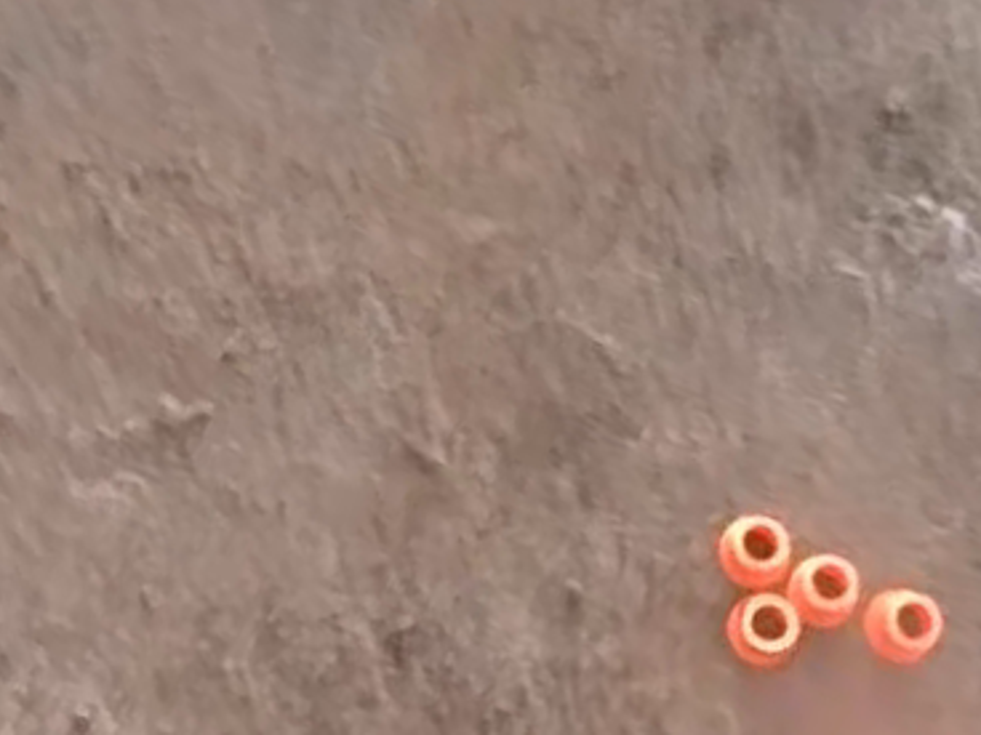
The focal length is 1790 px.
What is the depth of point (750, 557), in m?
0.69
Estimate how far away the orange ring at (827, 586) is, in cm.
69.2
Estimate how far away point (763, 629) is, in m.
0.68
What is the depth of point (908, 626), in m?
0.68
